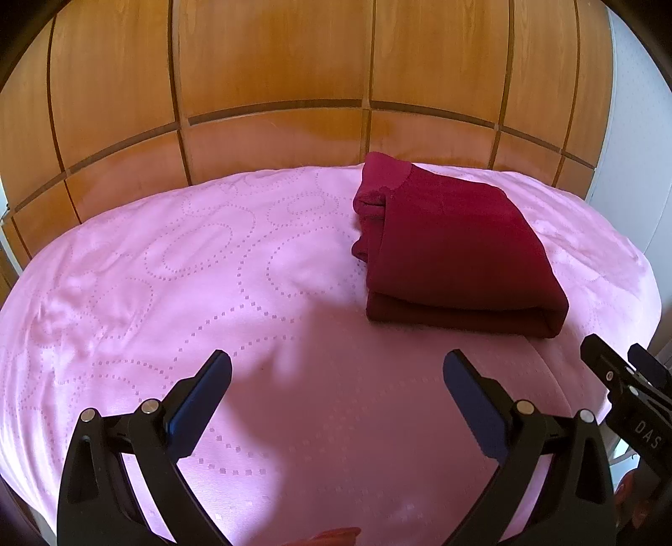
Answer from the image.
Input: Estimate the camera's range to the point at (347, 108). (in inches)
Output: 17.9 in
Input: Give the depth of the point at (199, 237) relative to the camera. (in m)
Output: 0.308 m
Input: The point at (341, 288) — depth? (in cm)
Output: 24.9 cm
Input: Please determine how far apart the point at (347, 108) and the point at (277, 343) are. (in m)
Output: 0.485 m
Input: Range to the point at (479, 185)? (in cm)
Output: 32.8 cm
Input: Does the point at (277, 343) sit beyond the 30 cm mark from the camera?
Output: no
